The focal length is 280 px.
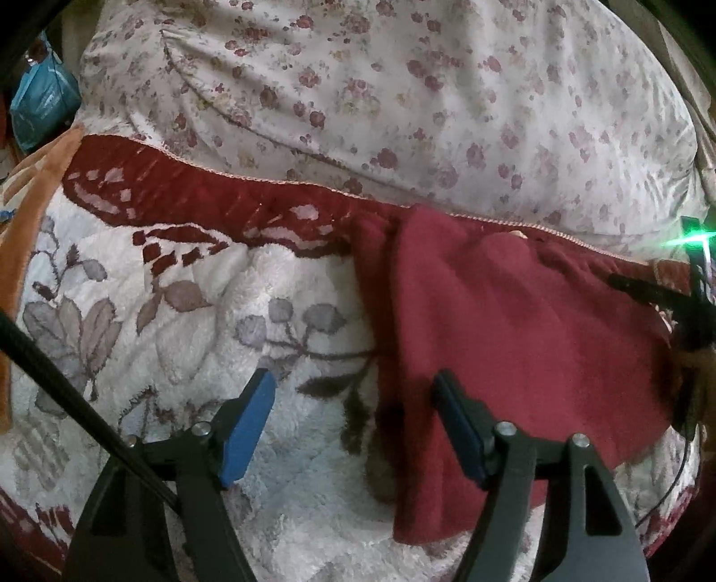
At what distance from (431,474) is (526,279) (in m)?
0.161

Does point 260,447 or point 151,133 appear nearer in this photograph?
point 260,447

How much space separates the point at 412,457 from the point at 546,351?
11.1 centimetres

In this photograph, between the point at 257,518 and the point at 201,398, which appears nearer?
the point at 257,518

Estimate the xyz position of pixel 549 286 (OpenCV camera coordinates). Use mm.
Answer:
(168, -12, 193)

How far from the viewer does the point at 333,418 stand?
0.140 meters

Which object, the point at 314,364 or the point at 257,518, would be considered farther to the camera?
the point at 314,364

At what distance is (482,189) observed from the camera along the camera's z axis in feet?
0.990

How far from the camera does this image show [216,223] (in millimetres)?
257

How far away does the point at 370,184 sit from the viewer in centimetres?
31.2

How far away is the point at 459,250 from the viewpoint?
185 millimetres

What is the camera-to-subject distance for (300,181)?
0.313 m

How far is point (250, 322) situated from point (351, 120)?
0.828 feet

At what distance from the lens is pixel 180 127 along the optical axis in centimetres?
26.0

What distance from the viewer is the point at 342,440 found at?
0.132 metres

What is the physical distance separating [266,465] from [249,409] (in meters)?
0.060

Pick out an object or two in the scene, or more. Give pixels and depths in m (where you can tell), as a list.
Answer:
- dark red fleece garment (515, 336): 0.146 m
- orange cloth (36, 179)
- blue bag (43, 103)
- black cable (67, 394)

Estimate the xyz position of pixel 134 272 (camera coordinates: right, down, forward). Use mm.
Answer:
(-217, -27, 207)
